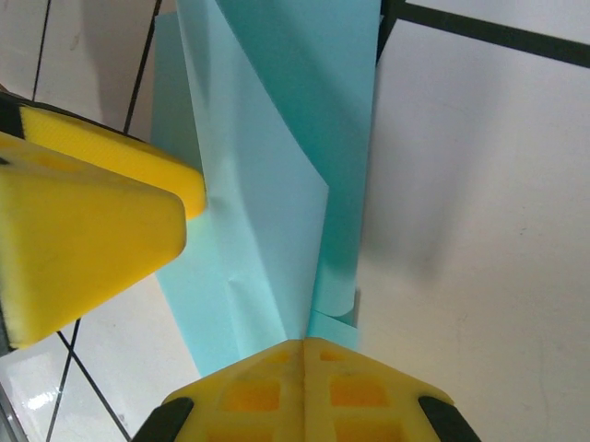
Need to know the nearer one: the point at (201, 252) or the point at (407, 29).
Options: the point at (201, 252) | the point at (407, 29)
Answer:
the point at (407, 29)
What's the difference between how far the point at (16, 44) is and how far the point at (468, 392) is from the camera?
Options: 13.9cm | 22.8cm
Answer:
13.9cm
For the log: distance between the point at (387, 318) and the point at (407, 29)?
Options: 24.2cm | 13.3cm | 44.0cm | 7.3cm
Answer:
7.3cm
In this picture, how far from the camera is the point at (387, 318)?
Options: 4.4cm | 9.5cm
Answer:
9.5cm
Estimate depth: the point at (310, 291).
Options: 10.4cm | 7.0cm | 15.4cm | 23.0cm
Answer:
10.4cm
Please report the distance between the lens and the point at (418, 365).
Options: 9.1cm | 4.5cm
Answer:
9.1cm
